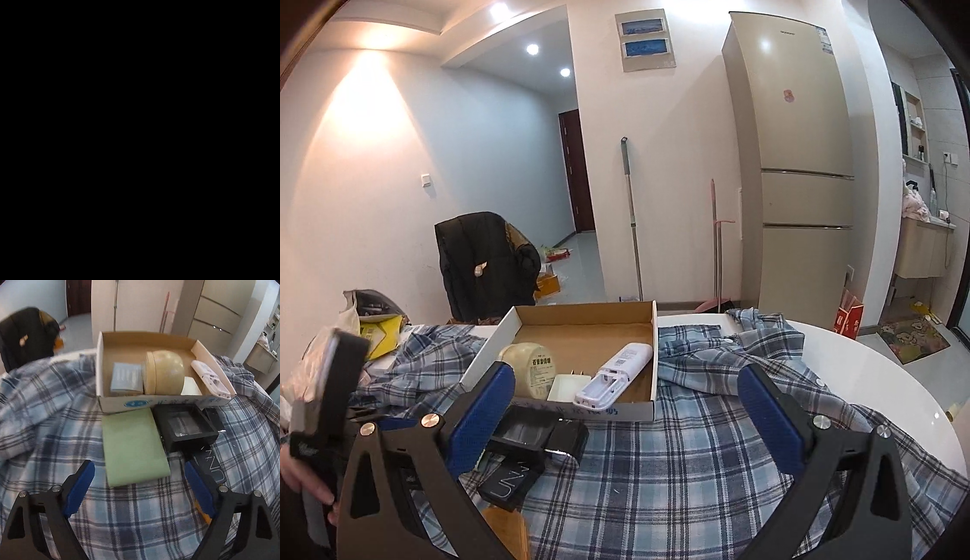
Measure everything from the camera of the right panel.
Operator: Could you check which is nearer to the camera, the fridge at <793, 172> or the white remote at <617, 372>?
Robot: white remote
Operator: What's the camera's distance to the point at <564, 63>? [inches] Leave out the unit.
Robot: 87.2
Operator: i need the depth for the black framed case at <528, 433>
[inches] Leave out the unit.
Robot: 9.8
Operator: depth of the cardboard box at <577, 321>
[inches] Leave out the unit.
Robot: 16.6
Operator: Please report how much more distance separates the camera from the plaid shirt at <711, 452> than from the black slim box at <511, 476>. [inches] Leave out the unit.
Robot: 1.3
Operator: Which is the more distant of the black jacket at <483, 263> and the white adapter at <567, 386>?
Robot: black jacket
